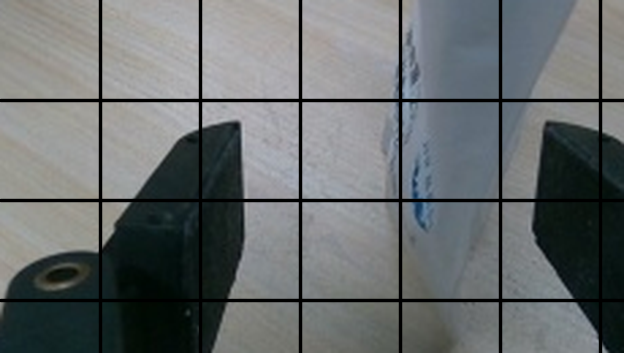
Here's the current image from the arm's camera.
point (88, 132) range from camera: 0.173 m
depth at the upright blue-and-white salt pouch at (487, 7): 0.056 m
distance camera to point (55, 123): 0.175 m
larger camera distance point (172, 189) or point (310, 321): point (310, 321)
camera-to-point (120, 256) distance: 0.072 m
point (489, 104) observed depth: 0.067 m
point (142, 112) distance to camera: 0.174 m
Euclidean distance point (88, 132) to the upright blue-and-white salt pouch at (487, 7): 0.142 m
